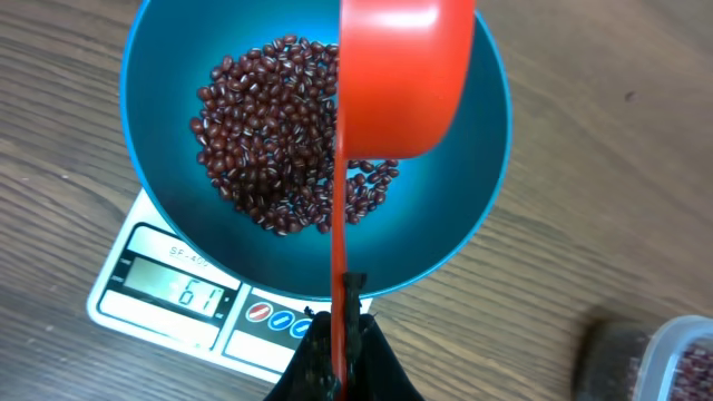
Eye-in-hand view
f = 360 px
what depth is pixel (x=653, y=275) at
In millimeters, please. 323 millimeters
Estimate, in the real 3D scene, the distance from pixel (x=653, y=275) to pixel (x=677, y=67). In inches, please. 8.2 inches
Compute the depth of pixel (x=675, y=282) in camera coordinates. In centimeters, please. 32.9 centimeters
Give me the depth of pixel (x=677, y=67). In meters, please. 0.354 meters
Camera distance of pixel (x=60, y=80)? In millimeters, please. 218 millimeters
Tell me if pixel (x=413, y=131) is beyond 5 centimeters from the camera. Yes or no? yes
